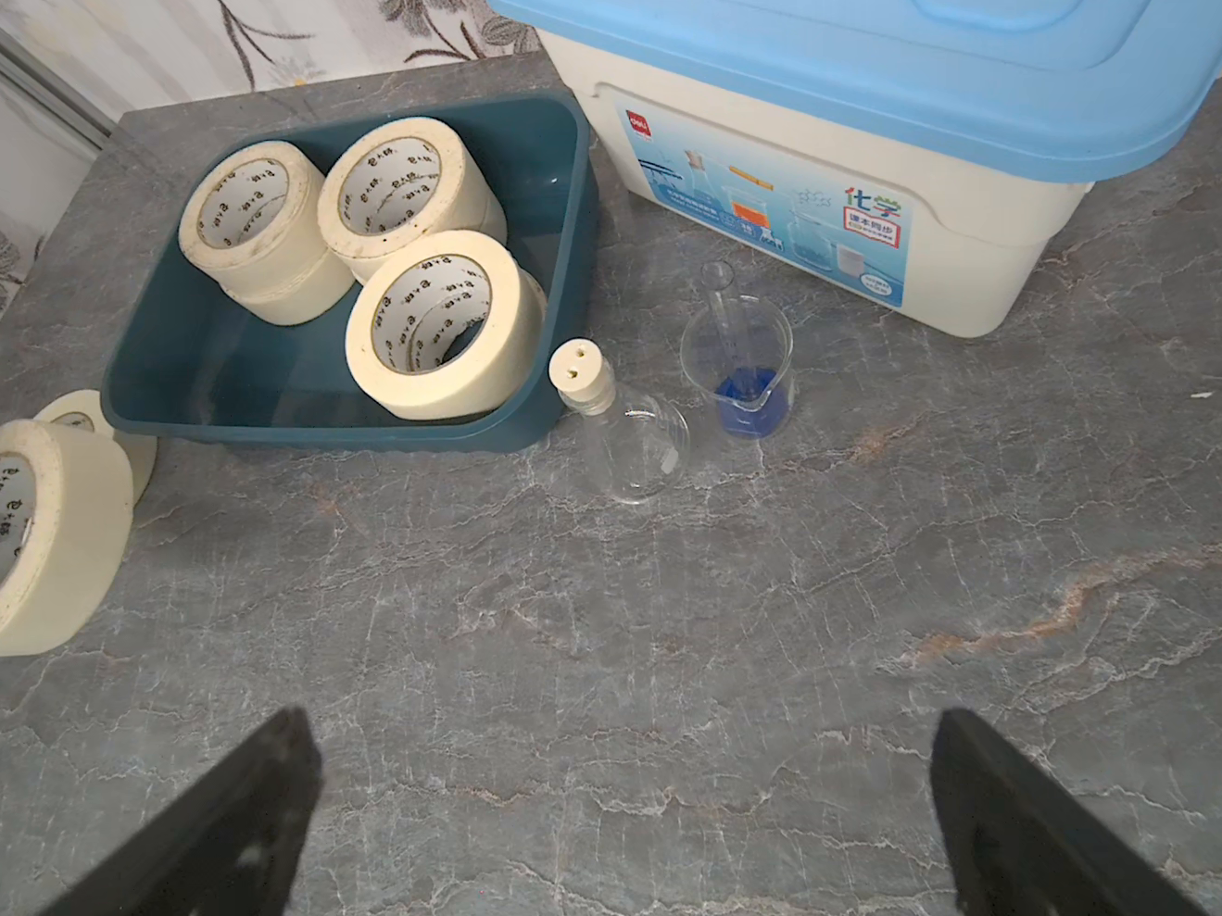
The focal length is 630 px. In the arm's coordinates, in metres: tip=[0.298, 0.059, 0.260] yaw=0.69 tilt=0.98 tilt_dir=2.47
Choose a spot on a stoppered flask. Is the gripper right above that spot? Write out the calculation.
Stoppered flask: at (633, 447)
Spot straight below the gripper: (769, 747)
Gap right in the picture ≈ -0.067 m
Gap up in the picture ≈ 0.154 m
Picture right, in the arm's axes = (cos(yaw), sin(yaw)) = (cos(0.69), sin(0.69)) = (0.771, 0.637)
Picture up, in the arm's axes = (-sin(yaw), cos(yaw)) = (-0.637, 0.771)
Move = gap right × picture right + gap up × picture up = -0.067 × (0.771, 0.637) + 0.154 × (-0.637, 0.771) = (-0.150, 0.076) m
New position = tip + move = (0.298, 0.059) + (-0.150, 0.076) = (0.148, 0.135) m
Distance to move = √((-0.150)² + 0.076²) = 0.168 m
Lined up (within 0.02 m)? 0.168 ≥ 0.02, so no
